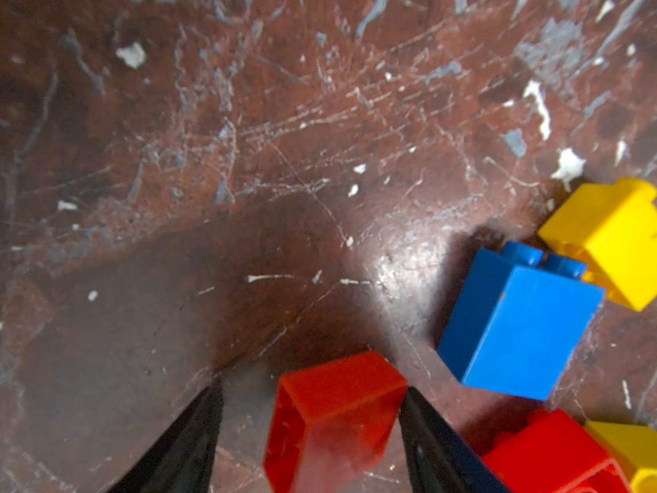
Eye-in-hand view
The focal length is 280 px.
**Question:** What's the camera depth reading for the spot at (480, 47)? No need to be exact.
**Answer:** roughly 8 cm

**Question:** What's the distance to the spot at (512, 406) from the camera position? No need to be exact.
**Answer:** roughly 12 cm

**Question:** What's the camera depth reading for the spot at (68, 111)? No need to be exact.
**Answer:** roughly 7 cm

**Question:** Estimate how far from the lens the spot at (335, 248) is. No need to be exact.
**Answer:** roughly 9 cm

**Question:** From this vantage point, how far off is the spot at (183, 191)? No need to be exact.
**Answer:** roughly 8 cm

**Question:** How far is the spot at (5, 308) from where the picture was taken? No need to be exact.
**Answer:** roughly 8 cm

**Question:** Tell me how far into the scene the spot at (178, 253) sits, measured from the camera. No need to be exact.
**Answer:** roughly 8 cm

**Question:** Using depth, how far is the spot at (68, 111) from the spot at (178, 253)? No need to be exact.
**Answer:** roughly 4 cm

